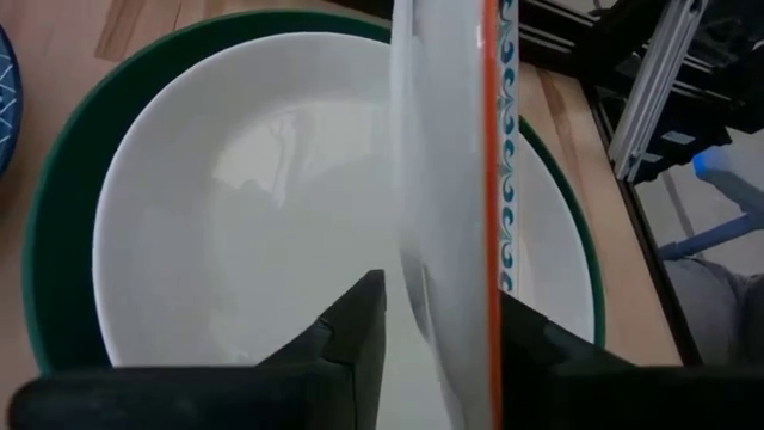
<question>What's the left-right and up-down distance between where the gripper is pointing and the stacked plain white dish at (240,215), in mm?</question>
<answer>Left: 71 mm, up: 1 mm</answer>
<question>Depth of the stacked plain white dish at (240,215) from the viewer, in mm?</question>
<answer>162 mm</answer>
